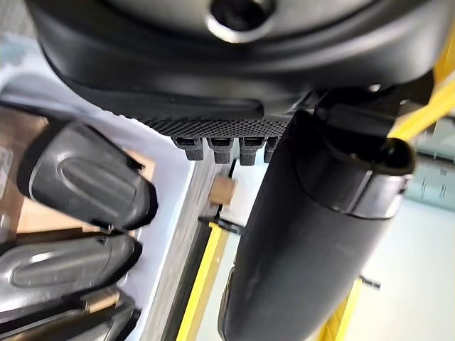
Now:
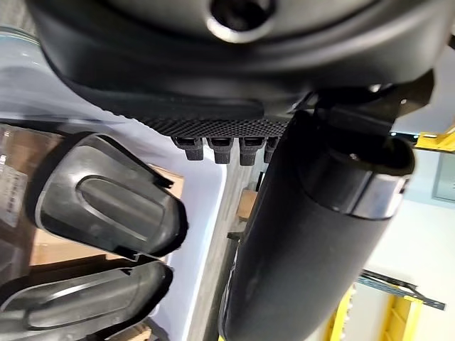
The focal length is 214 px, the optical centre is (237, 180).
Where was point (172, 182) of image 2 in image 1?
[143, 166]
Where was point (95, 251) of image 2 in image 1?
[73, 222]
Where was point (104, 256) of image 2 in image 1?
[81, 228]
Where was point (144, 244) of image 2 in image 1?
[116, 218]
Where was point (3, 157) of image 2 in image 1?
out of view
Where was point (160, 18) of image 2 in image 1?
on the gripper
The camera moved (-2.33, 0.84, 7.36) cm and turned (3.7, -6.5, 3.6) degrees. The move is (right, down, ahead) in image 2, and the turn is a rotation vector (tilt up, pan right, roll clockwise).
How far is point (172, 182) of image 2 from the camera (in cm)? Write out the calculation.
In image 1: (143, 166)
Lens distortion: small
Without the rotation = (143, 166) rotated by (-3.7, 6.5, -3.6) degrees = (171, 185)
Parallax in y = 185 - 182 = 3 px, too small to triangulate
Depth ~ 37.7 cm
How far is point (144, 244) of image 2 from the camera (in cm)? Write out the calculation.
In image 1: (116, 218)
Lens distortion: small
Without the rotation = (116, 218) rotated by (-3.7, 6.5, -3.6) degrees = (148, 236)
Parallax in y = 236 - 244 = -8 px, too small to triangulate
Depth ~ 35.9 cm
